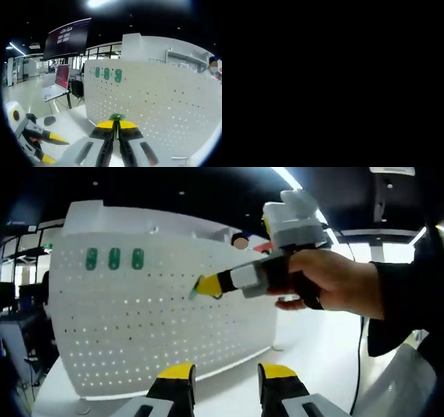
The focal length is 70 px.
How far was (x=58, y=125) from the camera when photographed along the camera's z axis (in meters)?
0.294

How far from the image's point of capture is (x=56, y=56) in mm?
476

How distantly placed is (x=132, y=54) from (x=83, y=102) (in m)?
2.351

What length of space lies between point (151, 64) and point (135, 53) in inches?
102.87

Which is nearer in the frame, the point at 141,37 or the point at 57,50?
the point at 57,50

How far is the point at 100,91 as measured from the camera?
0.995ft

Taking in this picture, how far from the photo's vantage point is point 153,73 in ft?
0.583

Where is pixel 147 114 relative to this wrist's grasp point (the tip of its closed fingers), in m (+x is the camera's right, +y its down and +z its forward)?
(0.090, 0.035, 0.073)

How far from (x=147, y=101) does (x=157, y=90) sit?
43 mm

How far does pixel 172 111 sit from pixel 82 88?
8.544 ft

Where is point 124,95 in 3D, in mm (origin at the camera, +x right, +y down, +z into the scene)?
(30, 32, 240)

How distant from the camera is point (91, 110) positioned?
37.4 centimetres

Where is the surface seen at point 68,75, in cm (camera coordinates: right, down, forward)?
(-41.0, -8.8, 54.6)

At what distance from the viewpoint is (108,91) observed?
0.279m

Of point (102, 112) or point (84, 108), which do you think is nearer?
point (102, 112)

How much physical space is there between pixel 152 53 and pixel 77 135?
9.181 feet

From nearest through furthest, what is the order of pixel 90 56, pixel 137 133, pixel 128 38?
pixel 137 133 → pixel 128 38 → pixel 90 56

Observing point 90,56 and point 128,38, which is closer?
point 128,38

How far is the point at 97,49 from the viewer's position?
166.53 inches

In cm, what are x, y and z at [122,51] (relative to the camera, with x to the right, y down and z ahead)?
(29.2, -134.7, 272.3)

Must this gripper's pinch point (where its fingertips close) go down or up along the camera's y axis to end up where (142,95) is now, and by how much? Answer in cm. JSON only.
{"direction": "up", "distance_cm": 2.6}

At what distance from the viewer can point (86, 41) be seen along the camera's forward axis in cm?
44.2

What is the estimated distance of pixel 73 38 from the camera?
1.416ft

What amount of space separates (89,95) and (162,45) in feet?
9.018

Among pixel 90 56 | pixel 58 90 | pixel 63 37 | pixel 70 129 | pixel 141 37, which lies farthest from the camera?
pixel 90 56

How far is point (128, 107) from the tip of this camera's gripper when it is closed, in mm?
117

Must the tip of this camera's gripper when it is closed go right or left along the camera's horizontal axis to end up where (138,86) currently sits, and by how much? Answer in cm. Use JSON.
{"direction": "right", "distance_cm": 5.7}
